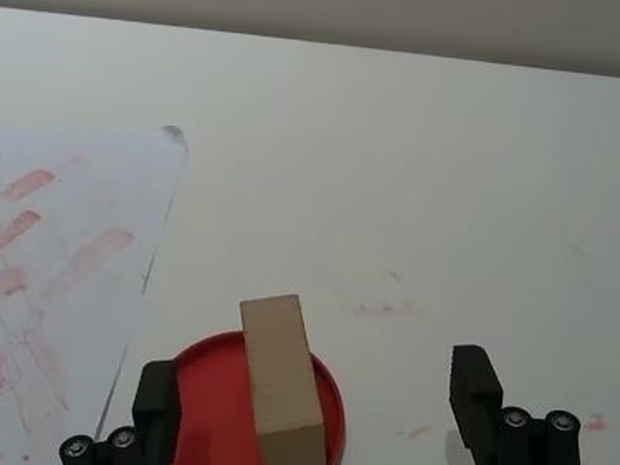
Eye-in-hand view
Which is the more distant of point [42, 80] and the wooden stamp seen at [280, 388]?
point [42, 80]
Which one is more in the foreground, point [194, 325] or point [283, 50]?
point [194, 325]
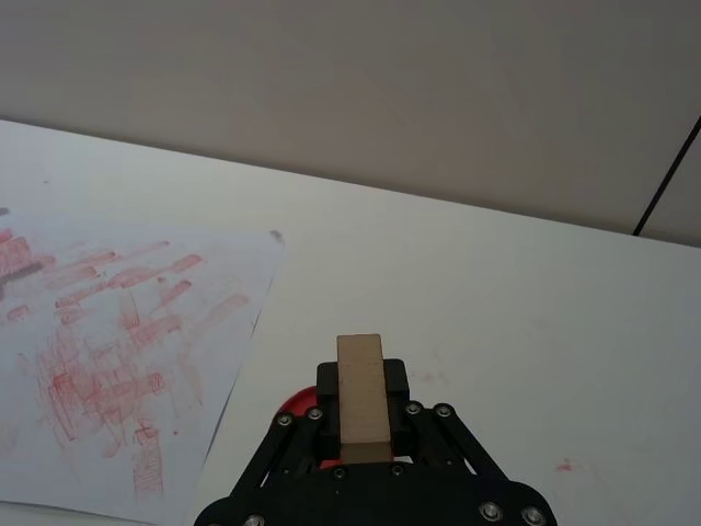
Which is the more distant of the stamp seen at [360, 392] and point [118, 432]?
point [118, 432]
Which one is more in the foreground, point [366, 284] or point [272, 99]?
point [366, 284]
